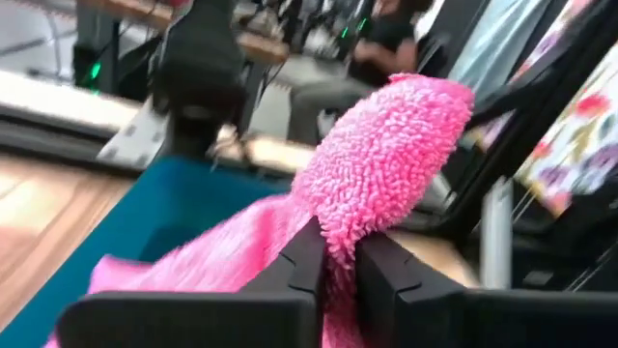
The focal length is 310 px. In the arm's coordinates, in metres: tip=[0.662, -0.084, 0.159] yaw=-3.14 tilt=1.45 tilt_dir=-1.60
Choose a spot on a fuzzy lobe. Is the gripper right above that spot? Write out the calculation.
Fuzzy lobe: pixel (396, 156)
Spot straight below the gripper: (340, 231)
Gap right in the image ≈ 0.004 m
Gap up in the image ≈ -0.005 m, ignoring height (the point only appears above the landing spot because of the viewpoint)
Image right, in the arm's axes = (cos(yaw), sin(yaw)) = (cos(-3.14), sin(-3.14)) = (-1.000, -0.002)
Image up, in the arm's axes = (-sin(yaw), cos(yaw)) = (0.002, -1.000)
Move = gap right * image right + gap up * image up = 0.004 * (-1.000, -0.002) + (-0.005) * (0.002, -1.000) = (-0.004, 0.005) m
Target = tip + move = (0.662, -0.084) + (-0.004, 0.005) = (0.658, -0.079) m
Distance to move = sqrt((-0.004)^2 + 0.005^2) = 0.006 m
Lined up (within 0.02 m)? 0.006 < 0.02, so yes
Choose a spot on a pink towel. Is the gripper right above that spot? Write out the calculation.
Pink towel: pixel (340, 243)
Spot straight below the gripper: (340, 231)
Gap right in the image ≈ -0.006 m
Gap up in the image ≈ -0.022 m
Image right, in the arm's axes = (cos(yaw), sin(yaw)) = (cos(-3.14), sin(-3.14)) = (-1.000, -0.002)
Image up, in the arm's axes = (-sin(yaw), cos(yaw)) = (0.002, -1.000)
Move = gap right * image right + gap up * image up = -0.006 * (-1.000, -0.002) + (-0.022) * (0.002, -1.000) = (0.006, 0.022) m
Target = tip + move = (0.662, -0.084) + (0.006, 0.022) = (0.668, -0.062) m
Distance to move = sqrt(0.006^2 + 0.022^2) = 0.023 m
Lined up (within 0.02 m)? 0.023 >= 0.02, so no
